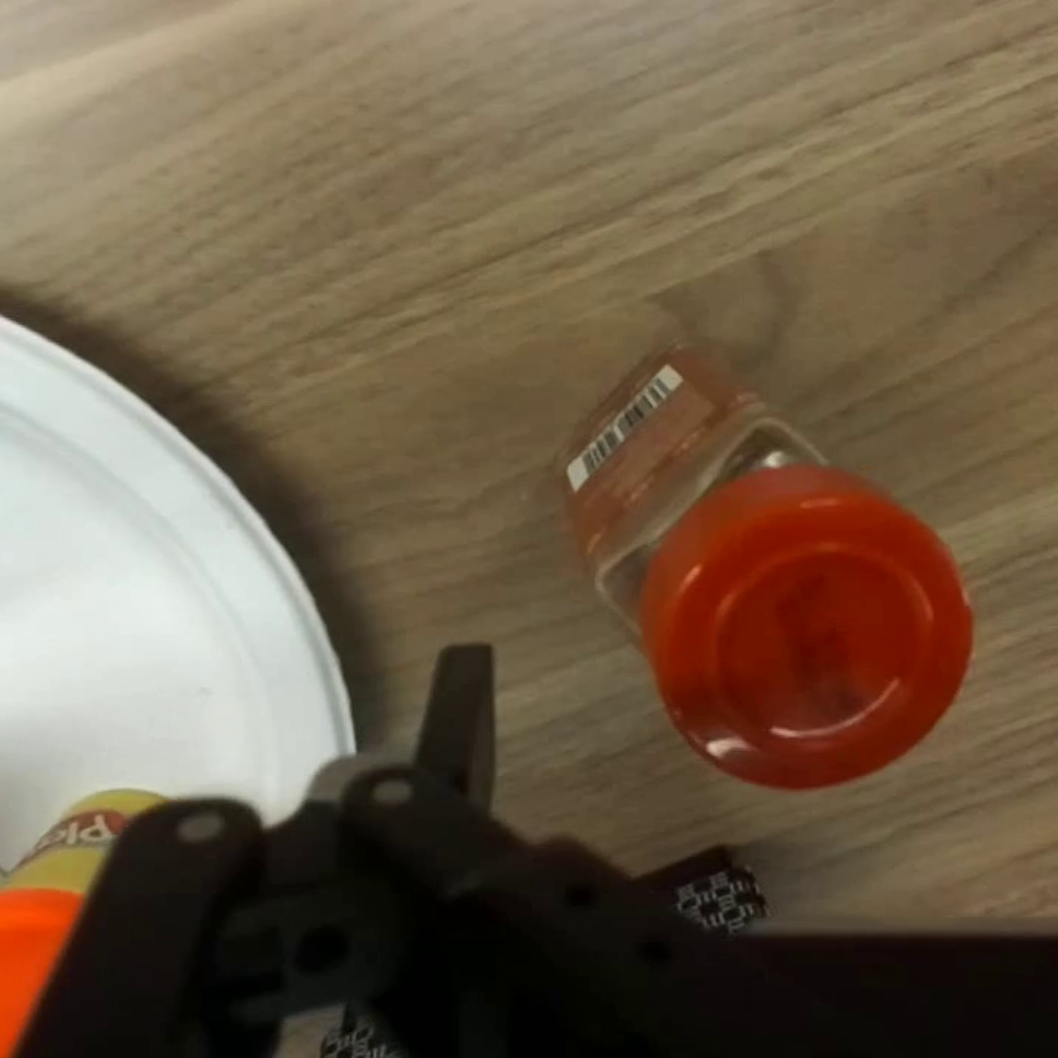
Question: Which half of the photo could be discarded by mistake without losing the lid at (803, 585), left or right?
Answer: Left

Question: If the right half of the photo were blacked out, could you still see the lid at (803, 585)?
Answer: No

